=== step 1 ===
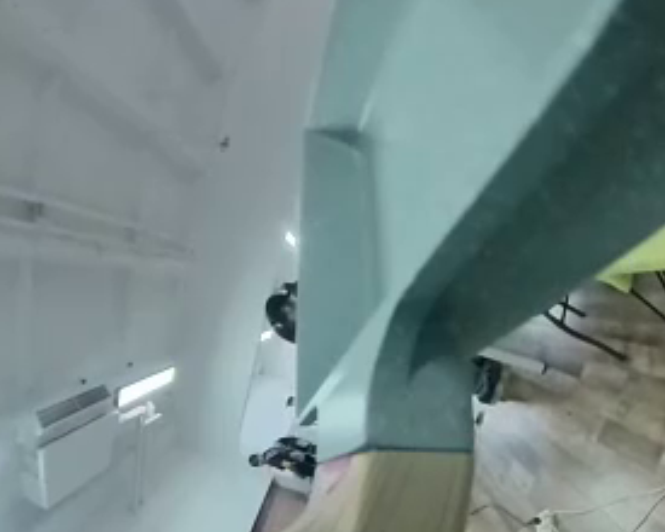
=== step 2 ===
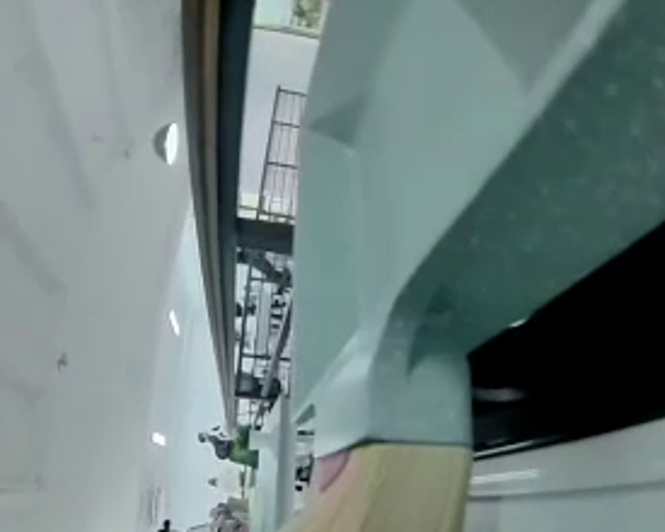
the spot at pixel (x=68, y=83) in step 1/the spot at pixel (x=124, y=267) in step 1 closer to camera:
the spot at pixel (x=68, y=83) in step 1
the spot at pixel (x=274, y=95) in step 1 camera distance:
5.38 metres
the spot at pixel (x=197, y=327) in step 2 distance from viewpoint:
6.32 metres
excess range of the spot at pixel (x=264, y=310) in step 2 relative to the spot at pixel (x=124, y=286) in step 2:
1.17 metres
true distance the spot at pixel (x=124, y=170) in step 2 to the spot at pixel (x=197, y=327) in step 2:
2.90 metres
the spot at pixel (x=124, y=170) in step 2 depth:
5.50 metres
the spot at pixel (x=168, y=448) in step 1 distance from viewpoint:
5.08 metres
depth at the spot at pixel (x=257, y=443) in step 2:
1.68 metres
